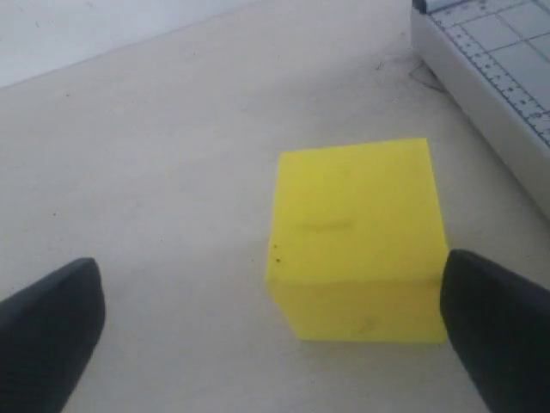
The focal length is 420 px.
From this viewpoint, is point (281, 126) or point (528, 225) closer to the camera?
point (528, 225)

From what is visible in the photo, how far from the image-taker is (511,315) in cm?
8.8

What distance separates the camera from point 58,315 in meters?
0.099

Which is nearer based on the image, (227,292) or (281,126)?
(227,292)

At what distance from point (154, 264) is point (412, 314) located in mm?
147

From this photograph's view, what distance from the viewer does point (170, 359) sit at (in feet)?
0.666

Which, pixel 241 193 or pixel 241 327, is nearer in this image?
pixel 241 327

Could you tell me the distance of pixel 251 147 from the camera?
0.285 m

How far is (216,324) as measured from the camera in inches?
8.20

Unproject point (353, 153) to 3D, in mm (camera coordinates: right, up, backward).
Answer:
(32, 14, -171)

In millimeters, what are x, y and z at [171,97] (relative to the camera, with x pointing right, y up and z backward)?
(-84, 73, -347)

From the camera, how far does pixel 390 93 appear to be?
0.284 m

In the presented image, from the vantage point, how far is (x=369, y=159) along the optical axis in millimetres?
167

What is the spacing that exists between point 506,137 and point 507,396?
146 mm

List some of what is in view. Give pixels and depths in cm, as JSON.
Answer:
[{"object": "yellow cube", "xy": [357, 237], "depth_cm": 14.7}]

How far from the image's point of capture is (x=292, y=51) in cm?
34.6

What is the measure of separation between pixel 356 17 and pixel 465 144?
0.550ft

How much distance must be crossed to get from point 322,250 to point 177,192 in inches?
5.97
